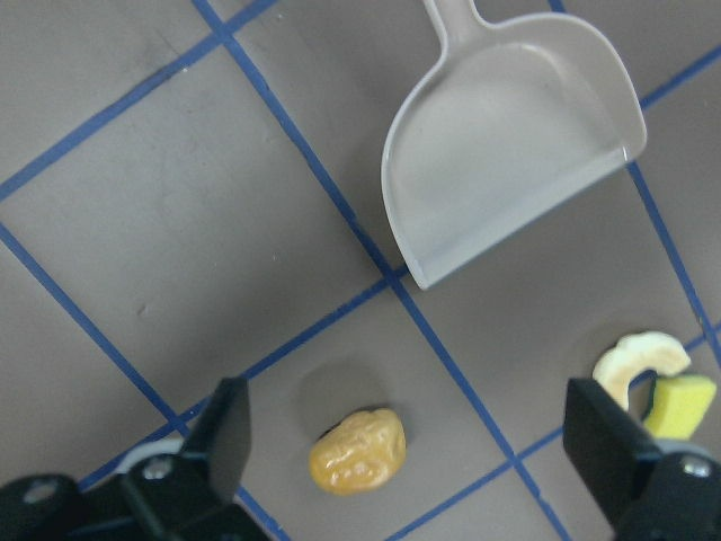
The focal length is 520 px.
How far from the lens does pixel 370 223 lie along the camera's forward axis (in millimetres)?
453

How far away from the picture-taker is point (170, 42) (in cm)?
39.7

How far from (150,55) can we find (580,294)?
1.386ft

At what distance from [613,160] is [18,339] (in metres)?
0.54

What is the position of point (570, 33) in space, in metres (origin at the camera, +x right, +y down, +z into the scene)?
(0.165, -0.190, 0.419)

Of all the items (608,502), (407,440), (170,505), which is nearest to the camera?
(170,505)

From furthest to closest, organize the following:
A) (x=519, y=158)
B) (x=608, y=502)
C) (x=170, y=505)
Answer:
(x=519, y=158)
(x=608, y=502)
(x=170, y=505)

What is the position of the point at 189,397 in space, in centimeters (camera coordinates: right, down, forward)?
(-15.6, 11.4, 46.3)

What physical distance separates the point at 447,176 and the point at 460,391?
0.20 m

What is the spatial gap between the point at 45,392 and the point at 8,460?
2.78 inches

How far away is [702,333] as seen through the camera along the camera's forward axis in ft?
1.70

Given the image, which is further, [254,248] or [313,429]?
[313,429]

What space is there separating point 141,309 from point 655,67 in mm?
492

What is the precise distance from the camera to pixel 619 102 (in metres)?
0.44

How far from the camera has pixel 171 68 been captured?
1.314 feet

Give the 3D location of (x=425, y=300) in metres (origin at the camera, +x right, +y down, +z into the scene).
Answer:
(0.054, 0.029, 0.472)

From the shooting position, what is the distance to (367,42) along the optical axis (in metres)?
0.42

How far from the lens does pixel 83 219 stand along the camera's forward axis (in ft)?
1.38

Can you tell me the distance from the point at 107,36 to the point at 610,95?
0.41 m

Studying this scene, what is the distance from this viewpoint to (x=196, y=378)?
0.46 metres

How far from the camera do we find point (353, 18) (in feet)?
1.36

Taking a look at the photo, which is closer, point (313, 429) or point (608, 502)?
point (608, 502)
